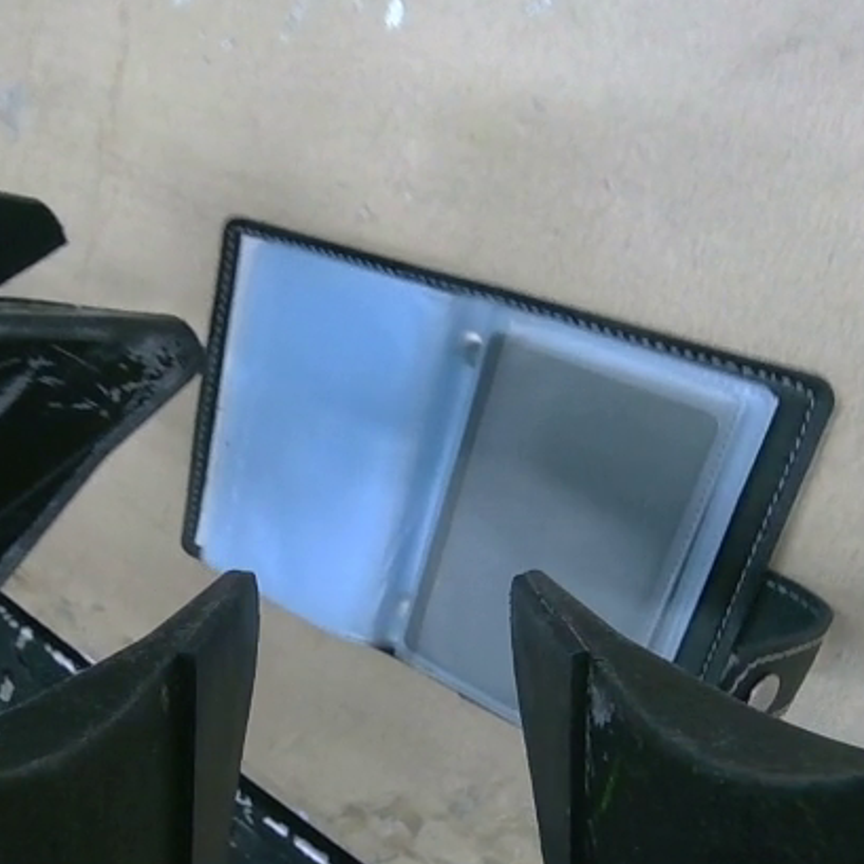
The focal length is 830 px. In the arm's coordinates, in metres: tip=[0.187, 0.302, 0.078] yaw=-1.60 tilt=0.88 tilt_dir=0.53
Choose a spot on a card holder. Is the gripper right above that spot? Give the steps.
Card holder: at (415, 438)
Spot straight below the gripper: (516, 531)
Error right in the image ≈ -0.027 m
Error up in the image ≈ 0.020 m
Image right, in the arm's axes = (cos(yaw), sin(yaw)) = (cos(-1.60), sin(-1.60)) = (-0.029, -1.000)
Image up, in the arm's axes = (-sin(yaw), cos(yaw)) = (1.000, -0.029)
Move = error right · image right + error up · image up = -0.027 · (-0.029, -1.000) + 0.020 · (1.000, -0.029) = (0.021, 0.026) m
Goal = tip + move = (0.187, 0.302) + (0.021, 0.026) = (0.208, 0.328) m
Distance to move = √(0.021² + 0.026²) = 0.033 m
Lined up (within 0.02 m)? 0.033 ≥ 0.02, so no
